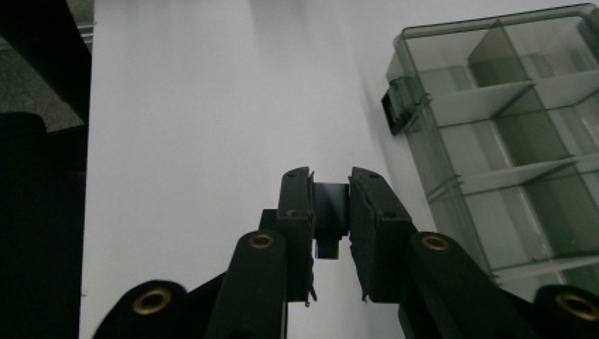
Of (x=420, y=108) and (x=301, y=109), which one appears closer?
(x=420, y=108)

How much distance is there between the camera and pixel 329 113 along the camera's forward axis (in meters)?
0.214

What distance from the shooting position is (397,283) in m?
0.072

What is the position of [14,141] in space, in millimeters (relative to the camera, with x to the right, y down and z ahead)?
(-206, -20, 221)

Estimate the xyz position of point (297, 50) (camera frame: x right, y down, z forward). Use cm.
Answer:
(-0.1, -9.1, 23.3)

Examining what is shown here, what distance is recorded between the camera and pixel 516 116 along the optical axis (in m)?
0.188

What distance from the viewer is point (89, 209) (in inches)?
7.50

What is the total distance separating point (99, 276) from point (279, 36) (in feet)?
0.666

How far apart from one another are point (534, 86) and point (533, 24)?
0.051 m

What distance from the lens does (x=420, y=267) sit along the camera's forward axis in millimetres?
61

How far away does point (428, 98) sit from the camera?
0.169 metres

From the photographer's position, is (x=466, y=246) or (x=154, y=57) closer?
(x=466, y=246)

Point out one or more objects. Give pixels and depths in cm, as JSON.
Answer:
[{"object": "box", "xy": [509, 127], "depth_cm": 19.5}]

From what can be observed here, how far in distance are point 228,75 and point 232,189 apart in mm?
88

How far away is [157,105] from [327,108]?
119 mm

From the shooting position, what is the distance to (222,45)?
0.234 metres

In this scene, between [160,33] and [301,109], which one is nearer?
[301,109]

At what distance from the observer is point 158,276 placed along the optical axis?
17.7 cm
